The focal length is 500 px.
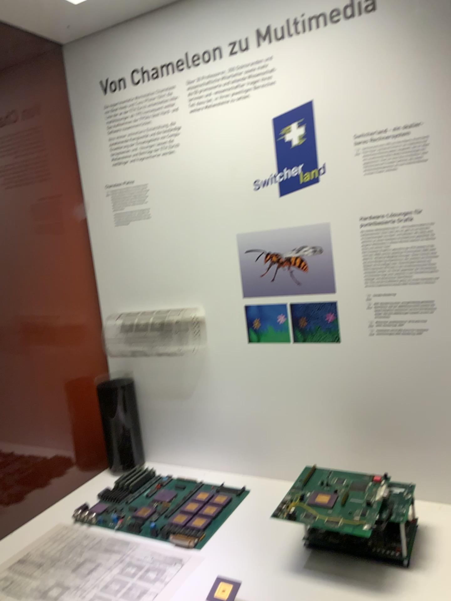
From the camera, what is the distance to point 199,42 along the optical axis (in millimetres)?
1071

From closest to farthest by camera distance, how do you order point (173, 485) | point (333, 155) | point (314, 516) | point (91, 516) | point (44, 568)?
point (333, 155), point (314, 516), point (44, 568), point (91, 516), point (173, 485)

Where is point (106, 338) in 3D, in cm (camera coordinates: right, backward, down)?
(-32, -134, 12)

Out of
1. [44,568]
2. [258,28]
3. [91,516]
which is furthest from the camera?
[91,516]

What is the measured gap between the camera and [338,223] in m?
0.62

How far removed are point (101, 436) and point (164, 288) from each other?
556 millimetres

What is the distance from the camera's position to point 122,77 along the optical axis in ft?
3.85

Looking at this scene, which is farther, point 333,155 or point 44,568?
point 44,568

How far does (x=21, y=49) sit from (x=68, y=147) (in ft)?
0.93

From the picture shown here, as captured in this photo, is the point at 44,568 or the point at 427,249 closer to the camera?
the point at 427,249

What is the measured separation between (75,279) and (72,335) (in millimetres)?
163

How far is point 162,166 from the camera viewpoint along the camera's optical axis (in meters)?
1.05

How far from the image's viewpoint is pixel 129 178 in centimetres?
119

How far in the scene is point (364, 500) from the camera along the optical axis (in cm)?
84

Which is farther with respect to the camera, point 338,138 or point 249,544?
point 249,544

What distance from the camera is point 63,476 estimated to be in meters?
1.51

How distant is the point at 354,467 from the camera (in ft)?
2.88

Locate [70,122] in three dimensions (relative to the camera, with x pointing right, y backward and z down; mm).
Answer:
(-401, -1295, -447)

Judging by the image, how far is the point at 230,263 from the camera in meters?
0.90

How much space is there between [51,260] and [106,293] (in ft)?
0.76

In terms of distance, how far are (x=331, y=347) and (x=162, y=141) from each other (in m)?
0.63

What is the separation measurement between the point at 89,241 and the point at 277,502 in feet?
2.58

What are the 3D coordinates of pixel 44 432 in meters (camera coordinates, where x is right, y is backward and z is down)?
(-0.56, -1.54, 0.43)
